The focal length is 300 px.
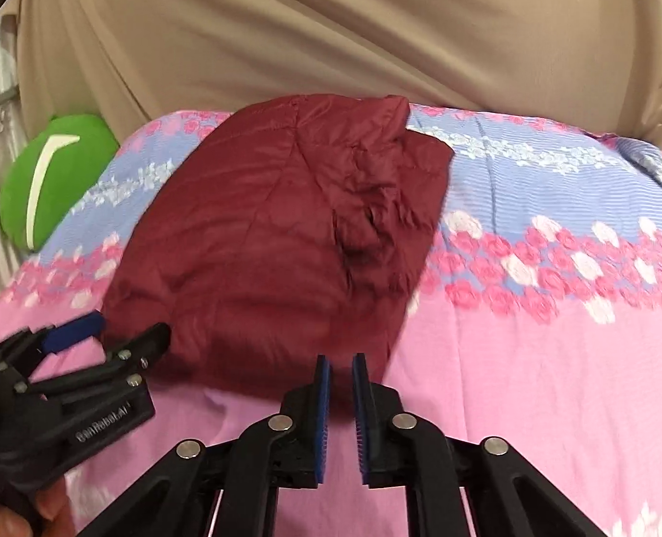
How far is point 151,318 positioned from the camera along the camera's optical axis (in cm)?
14.0

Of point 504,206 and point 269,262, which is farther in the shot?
point 504,206

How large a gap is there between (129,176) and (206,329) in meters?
0.414

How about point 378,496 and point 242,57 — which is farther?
point 242,57

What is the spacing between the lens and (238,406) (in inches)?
6.09

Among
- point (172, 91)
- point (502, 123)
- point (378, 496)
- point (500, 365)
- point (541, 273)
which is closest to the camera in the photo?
point (378, 496)

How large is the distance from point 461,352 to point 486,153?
0.799 ft

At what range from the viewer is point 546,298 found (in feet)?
0.589

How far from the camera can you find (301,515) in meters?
0.107

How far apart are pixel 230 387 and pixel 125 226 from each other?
11.48 inches

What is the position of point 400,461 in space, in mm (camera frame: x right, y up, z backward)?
(18, -50, -63)

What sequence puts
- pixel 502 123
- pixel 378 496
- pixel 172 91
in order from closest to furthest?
pixel 378 496 < pixel 502 123 < pixel 172 91

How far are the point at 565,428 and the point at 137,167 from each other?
0.602 metres

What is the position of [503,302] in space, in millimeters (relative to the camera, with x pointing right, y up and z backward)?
(123, -23, -182)

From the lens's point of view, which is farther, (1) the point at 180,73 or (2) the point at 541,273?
(1) the point at 180,73

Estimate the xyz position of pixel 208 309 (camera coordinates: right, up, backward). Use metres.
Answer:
(-0.062, -0.020, -0.139)

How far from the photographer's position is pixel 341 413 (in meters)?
0.147

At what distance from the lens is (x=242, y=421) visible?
148mm

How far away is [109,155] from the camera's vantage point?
42.0 cm

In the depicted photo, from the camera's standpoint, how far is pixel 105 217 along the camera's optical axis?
1.107ft

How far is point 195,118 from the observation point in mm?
425

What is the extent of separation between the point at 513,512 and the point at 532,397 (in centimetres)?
12.9

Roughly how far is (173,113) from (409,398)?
563 millimetres
